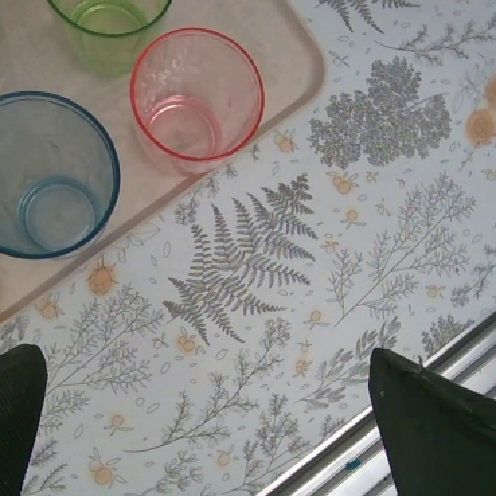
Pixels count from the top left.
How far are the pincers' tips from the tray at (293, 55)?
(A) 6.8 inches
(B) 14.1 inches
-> B
